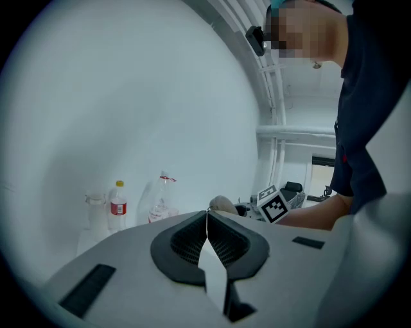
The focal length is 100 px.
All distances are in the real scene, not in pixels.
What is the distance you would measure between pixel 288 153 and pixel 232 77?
1795 mm

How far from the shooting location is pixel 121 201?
283 millimetres

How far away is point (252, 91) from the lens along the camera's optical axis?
142.4cm

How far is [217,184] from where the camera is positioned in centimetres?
90.1

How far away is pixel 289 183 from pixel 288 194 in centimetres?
21.4

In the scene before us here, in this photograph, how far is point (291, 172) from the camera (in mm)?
1596

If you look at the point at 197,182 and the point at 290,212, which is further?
the point at 197,182

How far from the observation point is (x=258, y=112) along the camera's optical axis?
1723 mm

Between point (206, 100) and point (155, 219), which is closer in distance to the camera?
point (155, 219)

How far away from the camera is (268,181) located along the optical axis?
5.601 ft

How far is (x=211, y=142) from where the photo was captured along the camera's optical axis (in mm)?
757

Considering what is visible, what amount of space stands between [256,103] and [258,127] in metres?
0.560

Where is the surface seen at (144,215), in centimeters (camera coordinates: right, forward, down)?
(-31.3, 40.6, 26.8)

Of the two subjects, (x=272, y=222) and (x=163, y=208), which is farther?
(x=163, y=208)

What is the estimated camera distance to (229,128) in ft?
3.117

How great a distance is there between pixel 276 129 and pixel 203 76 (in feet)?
5.020

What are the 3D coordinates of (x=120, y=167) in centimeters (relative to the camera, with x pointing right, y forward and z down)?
(-35.0, 31.6, 1.9)
